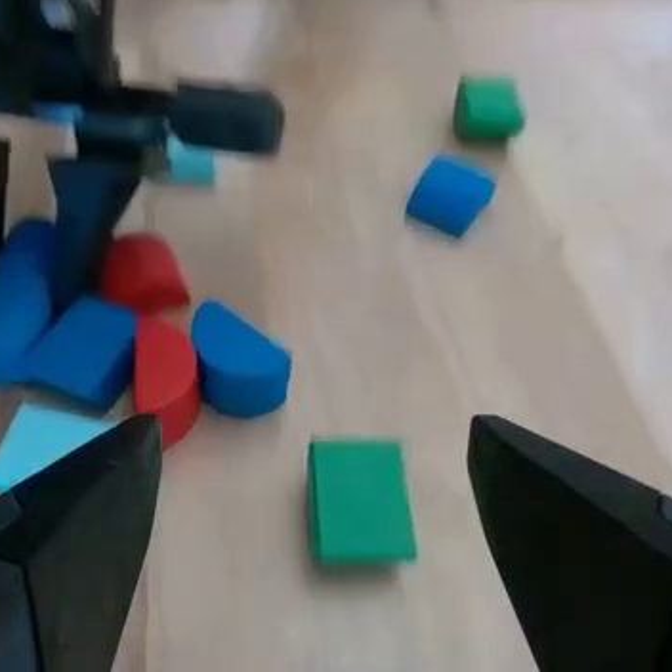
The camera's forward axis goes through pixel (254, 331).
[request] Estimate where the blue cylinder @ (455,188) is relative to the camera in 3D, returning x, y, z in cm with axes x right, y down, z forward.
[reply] (9.1, -6.5, 28.2)
